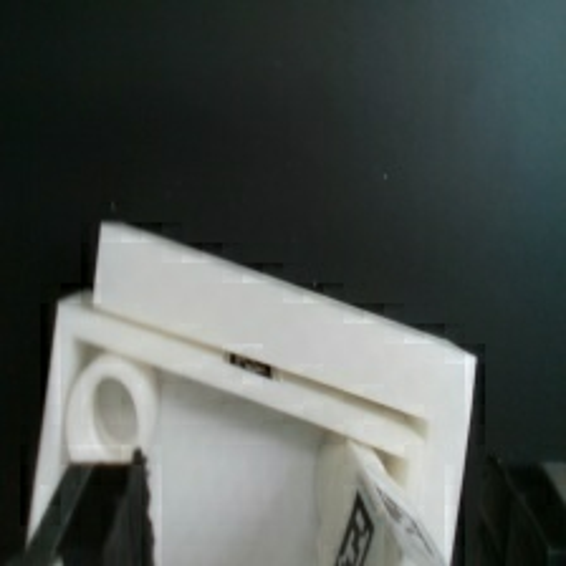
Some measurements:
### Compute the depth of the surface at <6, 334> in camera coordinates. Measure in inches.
The surface at <6, 334> has a depth from the camera of 7.5 in.

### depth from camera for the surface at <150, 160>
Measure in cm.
Looking through the camera, the surface at <150, 160> is about 19.6 cm away.

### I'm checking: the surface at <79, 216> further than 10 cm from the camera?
Yes

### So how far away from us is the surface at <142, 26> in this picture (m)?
The surface at <142, 26> has a depth from the camera of 0.193 m.

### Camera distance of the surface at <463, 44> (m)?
Along the camera's viewing axis, the surface at <463, 44> is 0.209 m out.

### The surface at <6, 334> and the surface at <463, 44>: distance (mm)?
A string stretched from the surface at <6, 334> to the surface at <463, 44> would measure 242 mm.

